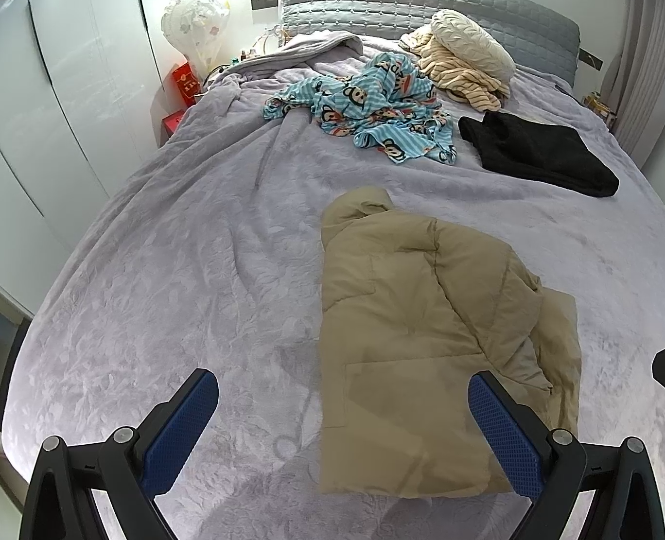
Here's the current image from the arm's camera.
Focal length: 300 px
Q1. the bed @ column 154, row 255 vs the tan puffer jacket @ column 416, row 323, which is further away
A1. bed

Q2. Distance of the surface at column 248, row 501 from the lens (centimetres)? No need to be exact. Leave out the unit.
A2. 26

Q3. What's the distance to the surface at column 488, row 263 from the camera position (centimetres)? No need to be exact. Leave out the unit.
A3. 28

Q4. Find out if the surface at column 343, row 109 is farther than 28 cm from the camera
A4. yes

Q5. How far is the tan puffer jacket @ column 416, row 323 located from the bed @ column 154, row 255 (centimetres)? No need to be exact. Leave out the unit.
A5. 45

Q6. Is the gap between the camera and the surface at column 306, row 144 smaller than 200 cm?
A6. yes

